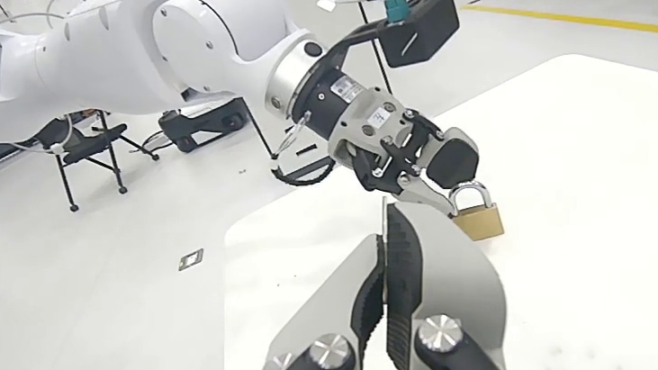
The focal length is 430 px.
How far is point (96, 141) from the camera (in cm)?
360.5
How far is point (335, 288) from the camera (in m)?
0.107
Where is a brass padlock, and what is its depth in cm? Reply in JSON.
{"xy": [479, 222], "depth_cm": 39.1}
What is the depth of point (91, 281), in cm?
252.2
